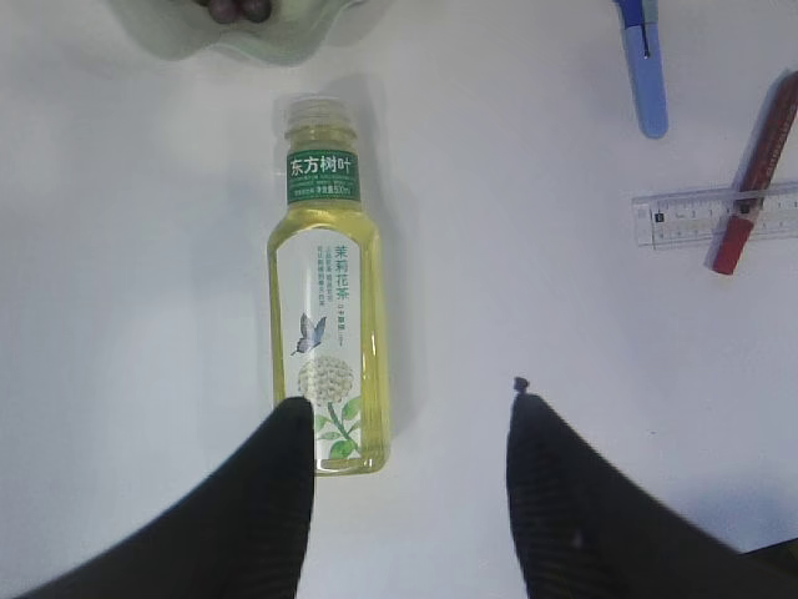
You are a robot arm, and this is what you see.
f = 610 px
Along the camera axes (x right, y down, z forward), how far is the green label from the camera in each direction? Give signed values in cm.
[-4.4, -5.7, 33.4]
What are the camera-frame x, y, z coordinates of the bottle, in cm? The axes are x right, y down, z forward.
[-3.9, -0.9, 32.0]
